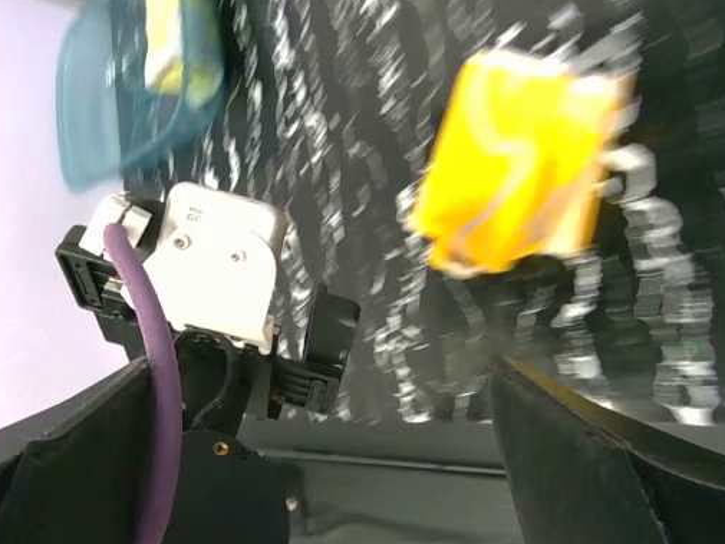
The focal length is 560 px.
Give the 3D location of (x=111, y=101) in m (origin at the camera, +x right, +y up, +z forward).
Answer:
(-0.391, 0.265, 0.863)

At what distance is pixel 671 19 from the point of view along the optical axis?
358mm

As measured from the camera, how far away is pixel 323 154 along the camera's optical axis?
55.7 cm

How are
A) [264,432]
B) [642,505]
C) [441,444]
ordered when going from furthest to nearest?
1. [264,432]
2. [441,444]
3. [642,505]

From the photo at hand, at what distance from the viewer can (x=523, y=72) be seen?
0.36 metres

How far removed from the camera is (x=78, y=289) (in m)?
0.25

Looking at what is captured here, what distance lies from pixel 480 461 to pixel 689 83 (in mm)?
298

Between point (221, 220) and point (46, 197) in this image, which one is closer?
point (221, 220)

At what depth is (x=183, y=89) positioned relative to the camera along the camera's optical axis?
1.975 feet

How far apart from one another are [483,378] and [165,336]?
1.132ft

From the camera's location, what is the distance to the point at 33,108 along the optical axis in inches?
32.18

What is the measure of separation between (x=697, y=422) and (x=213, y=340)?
0.30 m

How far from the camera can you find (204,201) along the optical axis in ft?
0.60

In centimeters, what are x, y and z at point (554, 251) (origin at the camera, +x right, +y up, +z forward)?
(13.5, 1.4, 40.2)

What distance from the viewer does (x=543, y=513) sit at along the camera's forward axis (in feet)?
0.37

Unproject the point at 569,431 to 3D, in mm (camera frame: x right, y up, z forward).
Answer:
(37, -29, 101)

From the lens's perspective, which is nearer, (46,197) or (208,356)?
(208,356)

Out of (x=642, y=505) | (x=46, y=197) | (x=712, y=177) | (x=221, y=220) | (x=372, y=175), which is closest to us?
(x=642, y=505)

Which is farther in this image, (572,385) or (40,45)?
(40,45)

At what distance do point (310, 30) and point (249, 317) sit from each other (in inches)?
18.09

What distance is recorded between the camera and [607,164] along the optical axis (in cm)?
38.1

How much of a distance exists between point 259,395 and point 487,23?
1.103 feet
